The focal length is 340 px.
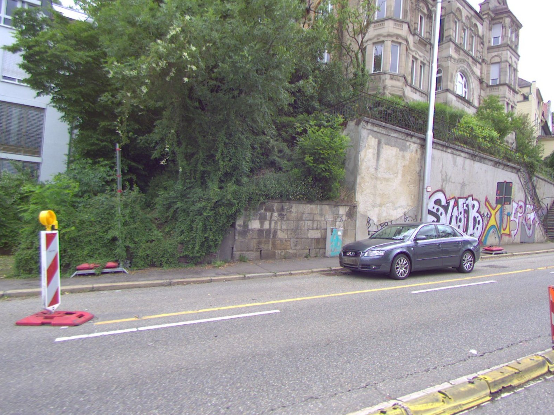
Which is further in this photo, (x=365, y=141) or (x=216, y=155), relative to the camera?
(x=365, y=141)

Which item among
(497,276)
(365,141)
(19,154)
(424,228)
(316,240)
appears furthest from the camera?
(19,154)

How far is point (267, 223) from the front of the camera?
10735 mm

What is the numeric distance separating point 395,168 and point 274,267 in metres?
7.05

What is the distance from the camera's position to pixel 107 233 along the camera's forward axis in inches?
335

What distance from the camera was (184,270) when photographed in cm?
850

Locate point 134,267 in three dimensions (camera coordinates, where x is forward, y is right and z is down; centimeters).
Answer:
(856, -361, 145)

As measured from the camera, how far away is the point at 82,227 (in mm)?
8324

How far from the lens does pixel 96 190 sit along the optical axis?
446 inches

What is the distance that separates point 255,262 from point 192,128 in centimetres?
491

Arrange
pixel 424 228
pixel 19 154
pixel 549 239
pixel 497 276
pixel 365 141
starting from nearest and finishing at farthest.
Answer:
pixel 497 276 → pixel 424 228 → pixel 365 141 → pixel 19 154 → pixel 549 239

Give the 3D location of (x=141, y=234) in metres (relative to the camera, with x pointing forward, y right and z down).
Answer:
(9.21, -3.70, 0.70)

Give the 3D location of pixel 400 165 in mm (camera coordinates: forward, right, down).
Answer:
(13818, 4893, -1617)

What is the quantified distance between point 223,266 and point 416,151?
955 cm

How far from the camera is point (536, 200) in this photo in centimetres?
2597

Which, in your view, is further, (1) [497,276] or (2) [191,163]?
(2) [191,163]

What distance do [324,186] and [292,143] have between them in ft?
11.4

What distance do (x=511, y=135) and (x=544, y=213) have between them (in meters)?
12.2

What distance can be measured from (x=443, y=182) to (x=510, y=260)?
13.6 ft

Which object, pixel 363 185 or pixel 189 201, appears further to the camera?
pixel 363 185

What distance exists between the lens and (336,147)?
11591mm

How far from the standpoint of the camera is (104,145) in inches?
552

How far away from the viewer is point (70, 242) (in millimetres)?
8042
